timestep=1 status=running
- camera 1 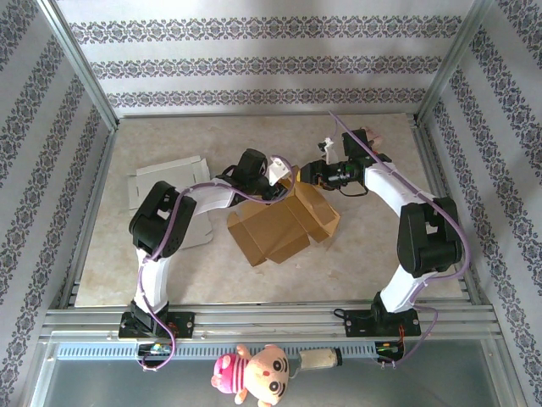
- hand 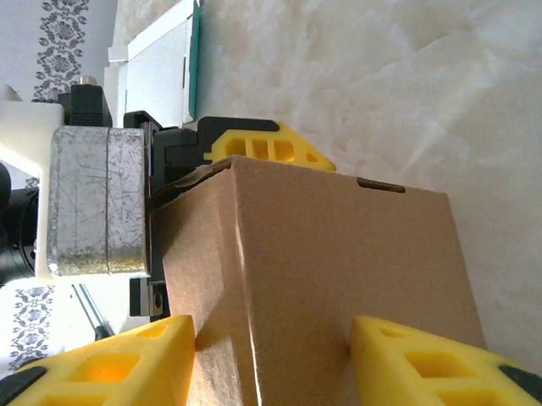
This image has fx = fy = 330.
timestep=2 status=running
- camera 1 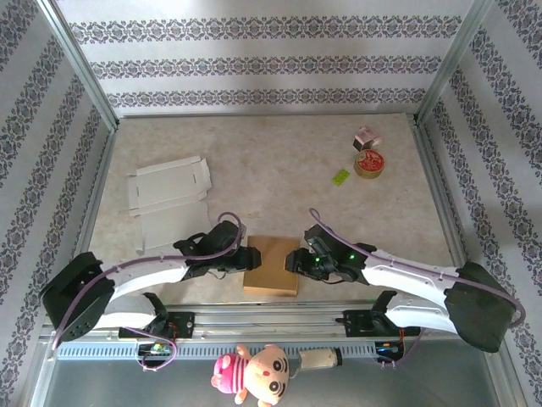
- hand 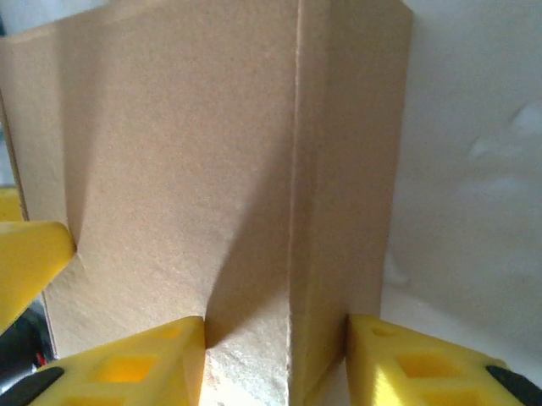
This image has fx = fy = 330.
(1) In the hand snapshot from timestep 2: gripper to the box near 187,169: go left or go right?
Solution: Left.
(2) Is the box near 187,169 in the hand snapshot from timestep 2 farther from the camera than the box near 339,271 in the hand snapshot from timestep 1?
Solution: No.
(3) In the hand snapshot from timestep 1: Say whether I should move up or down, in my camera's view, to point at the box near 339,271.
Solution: Up.
